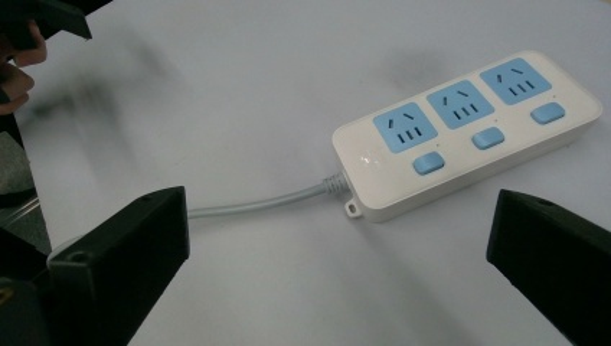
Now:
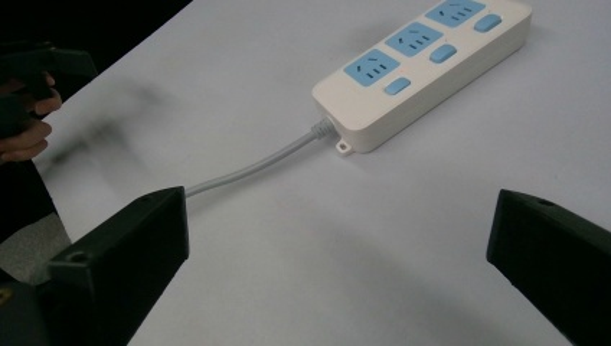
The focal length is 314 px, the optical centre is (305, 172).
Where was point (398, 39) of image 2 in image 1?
[442, 98]
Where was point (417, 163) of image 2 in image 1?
[426, 254]
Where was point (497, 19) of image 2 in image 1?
[560, 112]
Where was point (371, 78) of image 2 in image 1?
[401, 143]
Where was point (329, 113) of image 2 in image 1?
[346, 172]
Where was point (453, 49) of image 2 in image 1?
[501, 136]
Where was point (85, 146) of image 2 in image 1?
[71, 105]
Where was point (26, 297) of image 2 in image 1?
on the gripper
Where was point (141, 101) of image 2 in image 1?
[140, 65]
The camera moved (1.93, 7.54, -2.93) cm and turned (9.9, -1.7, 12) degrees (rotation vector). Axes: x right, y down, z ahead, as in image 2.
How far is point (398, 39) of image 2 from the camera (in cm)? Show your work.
Match in image 1: (442, 98)
Lens distortion: small
Without the rotation = (442, 98) rotated by (-9.9, 1.7, -12) degrees = (436, 126)
Parallax in y = 126 - 39 = 87 px
Pixels from centre = 126 - 172 = -46 px
Depth = (focal length · move down - pixels from centre · move ahead) / parallax = (314 · 7.54 - (-46) · (-2.93)) / 87 = (2367.56 - 134.78) / 87 = 2232.78 / 87 = 25.7 cm
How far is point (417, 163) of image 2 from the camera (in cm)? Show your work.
Match in image 1: (426, 254)
Lens distortion: small
Without the rotation = (426, 254) rotated by (-9.9, 1.7, -12) degrees = (465, 286)
Parallax in y = 286 - 163 = 123 px
Pixels from centre = 286 - 172 = 114 px
Depth = (focal length · move down - pixels from centre · move ahead) / parallax = (314 · 7.54 - 114 · (-2.93)) / 123 = (2367.56 - (-334.02)) / 123 = 2701.58 / 123 = 22.0 cm
